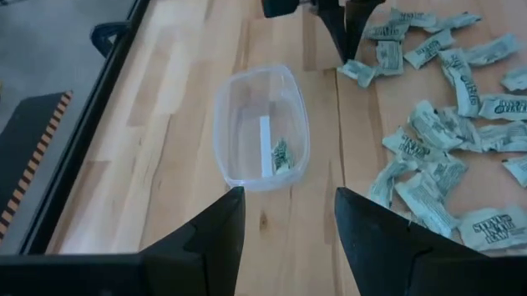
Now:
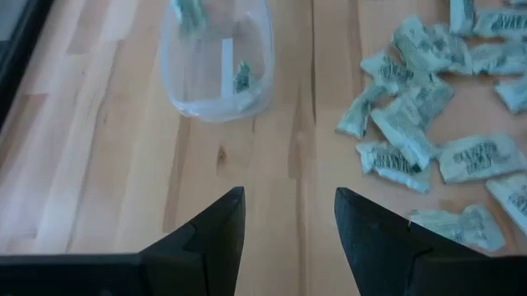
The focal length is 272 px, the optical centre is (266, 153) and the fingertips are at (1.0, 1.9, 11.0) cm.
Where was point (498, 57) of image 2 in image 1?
[503, 137]
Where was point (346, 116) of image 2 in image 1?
[373, 188]
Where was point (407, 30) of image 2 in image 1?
[421, 112]
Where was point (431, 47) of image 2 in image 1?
[443, 128]
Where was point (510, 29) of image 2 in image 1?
[511, 112]
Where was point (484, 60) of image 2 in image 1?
[492, 139]
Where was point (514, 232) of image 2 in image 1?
out of view
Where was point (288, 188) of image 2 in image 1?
[324, 252]
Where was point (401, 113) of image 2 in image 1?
[421, 187]
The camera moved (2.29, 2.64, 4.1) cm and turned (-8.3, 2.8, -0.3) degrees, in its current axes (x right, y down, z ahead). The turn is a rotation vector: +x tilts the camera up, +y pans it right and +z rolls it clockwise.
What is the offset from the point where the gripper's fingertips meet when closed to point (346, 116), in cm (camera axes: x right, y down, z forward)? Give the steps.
In image 1: (373, 188)
Lens distortion: small
Corrected for the turn = (373, 188) rotated by (8.3, -2.8, 0.3) degrees = (357, 149)
Shift in y = 149 - 116 = 33 px
Pixels from centre = 149 - 153 = -4 px
Depth = (focal length * move down - pixels from centre * move ahead) / shift = (272 * 2.64 - (-4) * 4.1) / 33 = (718.08 - (-16.4)) / 33 = 734.48 / 33 = 22.3 cm
Right of the camera = (x - centre x) * depth / focal length = (346 - 266) * 22.3 / 272 = 6.6 cm
Down from the camera = (y - centre y) * depth / focal length = (116 - 153) * 22.3 / 272 = -3.0 cm
Offset = (right, down, depth) - fingertips = (6.6, -3.0, 22.3) - (1.0, 1.9, 11.0) = (5.6, -4.9, 11.3) cm
Would closing now pinch that exact spot? no
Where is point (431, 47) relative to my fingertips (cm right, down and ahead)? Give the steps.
In image 1: (443, 128)
Lens distortion: small
Corrected for the turn = (443, 128) rotated by (8.3, -2.8, 0.3) degrees = (429, 90)
Shift in y = 90 - 47 = 43 px
Pixels from centre = 90 - 153 = -63 px
Depth = (focal length * move down - pixels from centre * move ahead) / shift = (272 * 2.64 - (-63) * 4.1) / 43 = (718.08 - (-258.3)) / 43 = 976.38 / 43 = 22.7 cm
Right of the camera ~ 14.0 cm
Down from the camera ~ -8.9 cm
Offset = (right, down, depth) - fingertips = (14.0, -8.9, 22.7) - (1.0, 1.9, 11.0) = (13.0, -10.8, 11.7) cm
Would closing now pinch that exact spot? no
